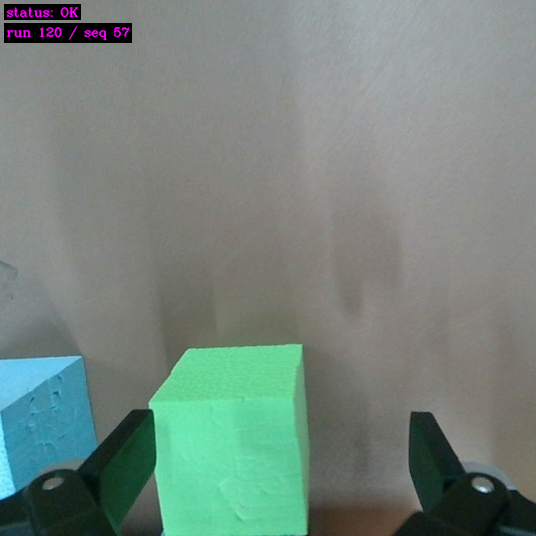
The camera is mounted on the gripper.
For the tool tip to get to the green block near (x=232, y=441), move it two centimetres to the left, zero centimetres down and zero centimetres forward.
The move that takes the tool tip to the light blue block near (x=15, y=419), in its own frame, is eleven centimetres to the left, zero centimetres up and one centimetre forward.
